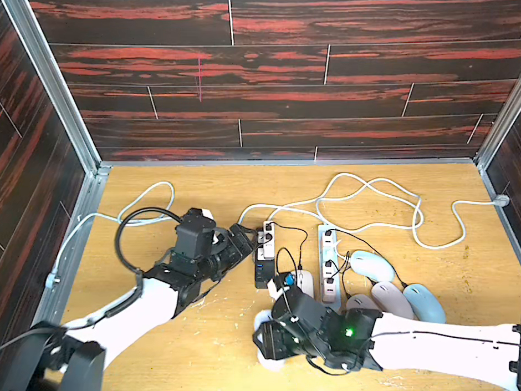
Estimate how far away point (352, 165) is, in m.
1.223
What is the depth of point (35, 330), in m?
0.434
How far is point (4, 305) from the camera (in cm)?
86.3
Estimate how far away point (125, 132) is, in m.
1.175
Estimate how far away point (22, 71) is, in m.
0.928
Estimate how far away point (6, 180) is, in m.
0.866
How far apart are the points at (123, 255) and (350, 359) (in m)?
0.451
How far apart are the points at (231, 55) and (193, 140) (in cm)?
31.1
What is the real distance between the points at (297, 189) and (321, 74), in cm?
32.5
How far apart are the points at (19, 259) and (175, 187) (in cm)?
42.8
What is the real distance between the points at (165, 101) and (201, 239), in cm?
53.0
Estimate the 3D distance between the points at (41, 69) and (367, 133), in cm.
86.4
